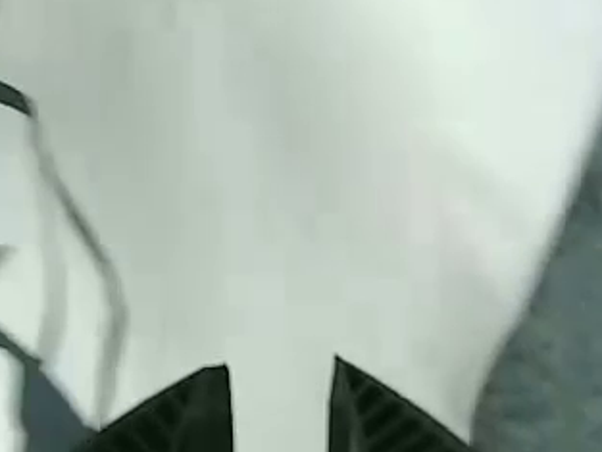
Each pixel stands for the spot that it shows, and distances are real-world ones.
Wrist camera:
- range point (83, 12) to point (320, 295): 0.082 meters
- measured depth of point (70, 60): 0.196 meters
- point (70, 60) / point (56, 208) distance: 0.034 meters
